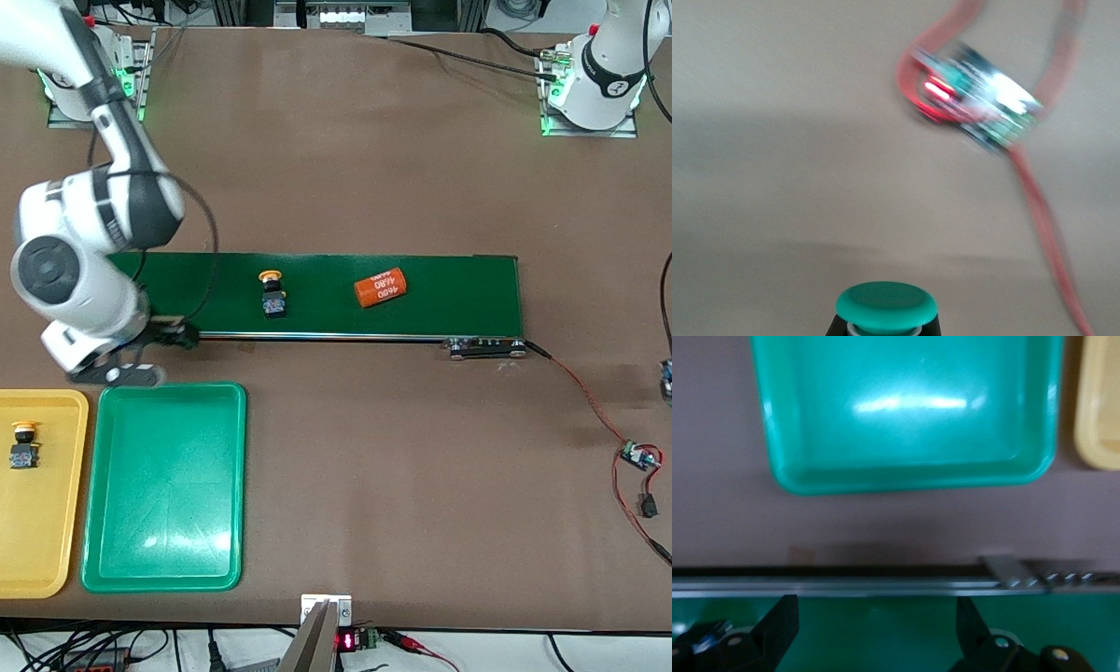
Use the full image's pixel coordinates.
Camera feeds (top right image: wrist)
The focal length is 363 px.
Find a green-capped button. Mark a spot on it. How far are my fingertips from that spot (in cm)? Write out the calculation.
Where the fingertips would meet: at (886, 334), depth ≈ 16.4 cm
Green-capped button: at (886, 308), depth ≈ 12.5 cm
Ahead = object depth - fingertip depth = 12.5 - 16.4 = -3.9 cm
Right of the fingertips ≈ 0.2 cm
Down from the fingertips ≈ -2.4 cm
Total distance = √(ahead² + right² + down²) = √((-3.9)² + 0.2² + (-2.4)²) = 4.6 cm
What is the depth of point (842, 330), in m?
0.14
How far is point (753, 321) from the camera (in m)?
0.22
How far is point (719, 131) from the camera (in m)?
0.20
